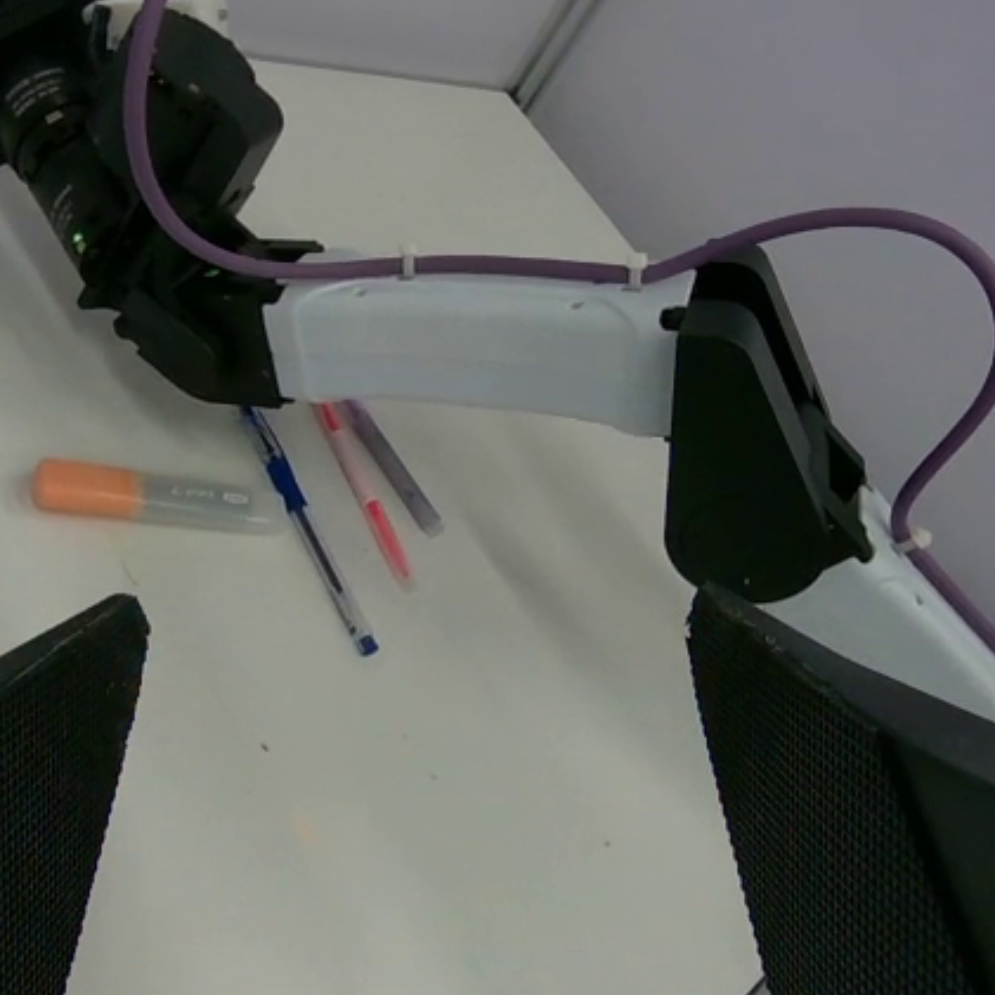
Input: Which way does the orange cap at (67, 485) travel if it's shoved outward, away from the photo's middle, right or left?
A. right
B. left
Output: B.
Input: Which way, right or left, should you tell someone standing behind the camera and facing the same way to turn so the orange cap at (67, 485) is straight ahead?
A. left
B. right
Output: A.
